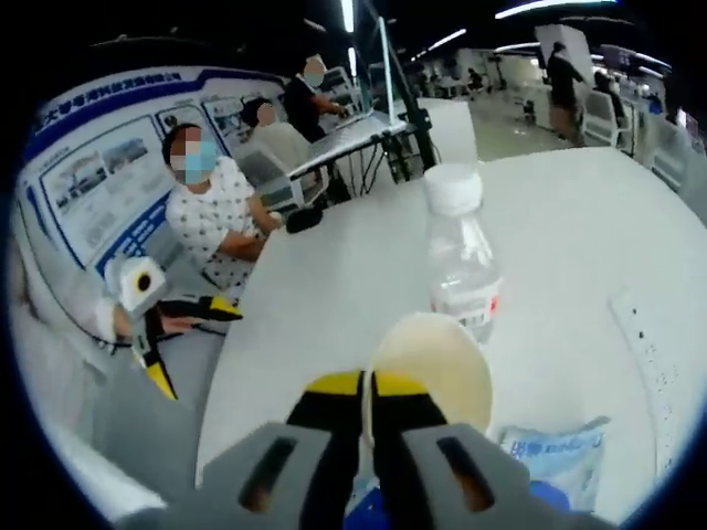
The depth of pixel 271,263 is 47.3 centimetres.
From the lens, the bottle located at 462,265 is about 12.7 centimetres away.
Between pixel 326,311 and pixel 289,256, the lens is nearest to pixel 326,311.
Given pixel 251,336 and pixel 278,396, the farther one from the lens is pixel 251,336.
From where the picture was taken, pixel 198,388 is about 27.4 centimetres away.
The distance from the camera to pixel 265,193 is 152.1 centimetres.
